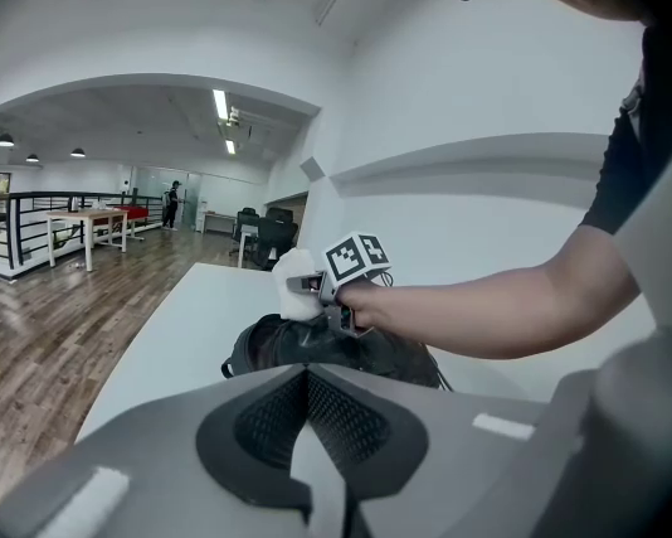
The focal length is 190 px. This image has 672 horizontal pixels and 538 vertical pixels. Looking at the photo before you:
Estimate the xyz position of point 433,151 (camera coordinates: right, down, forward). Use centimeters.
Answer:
(44.2, -50.9, 74.0)

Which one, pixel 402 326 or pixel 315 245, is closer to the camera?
pixel 402 326

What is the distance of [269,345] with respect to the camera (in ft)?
1.118

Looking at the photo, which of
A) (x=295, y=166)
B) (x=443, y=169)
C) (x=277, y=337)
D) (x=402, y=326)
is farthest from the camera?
(x=295, y=166)

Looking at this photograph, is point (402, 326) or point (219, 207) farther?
point (219, 207)

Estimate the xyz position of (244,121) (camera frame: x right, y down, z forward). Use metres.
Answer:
(-1.654, -2.920, 2.882)

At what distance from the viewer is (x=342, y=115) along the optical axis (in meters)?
1.495

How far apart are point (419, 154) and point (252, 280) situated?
3.136 feet

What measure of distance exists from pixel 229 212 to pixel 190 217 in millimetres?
1143

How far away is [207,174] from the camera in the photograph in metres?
4.189

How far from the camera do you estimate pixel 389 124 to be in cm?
94.4

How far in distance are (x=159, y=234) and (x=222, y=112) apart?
3400 mm

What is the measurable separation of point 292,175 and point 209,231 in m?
3.465

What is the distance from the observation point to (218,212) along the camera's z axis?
4.608 meters

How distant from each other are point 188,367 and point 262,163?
19.633 ft

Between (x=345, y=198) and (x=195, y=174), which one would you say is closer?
(x=345, y=198)

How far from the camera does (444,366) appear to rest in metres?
0.502

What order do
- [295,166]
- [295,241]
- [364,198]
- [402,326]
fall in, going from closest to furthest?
[402,326] < [364,198] < [295,241] < [295,166]

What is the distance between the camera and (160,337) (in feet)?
0.926

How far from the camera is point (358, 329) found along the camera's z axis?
31.3 centimetres

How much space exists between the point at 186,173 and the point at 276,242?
4.225m

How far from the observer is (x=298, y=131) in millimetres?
3155

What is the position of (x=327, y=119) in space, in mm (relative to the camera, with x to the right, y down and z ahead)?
(-27, -1345, 1461)
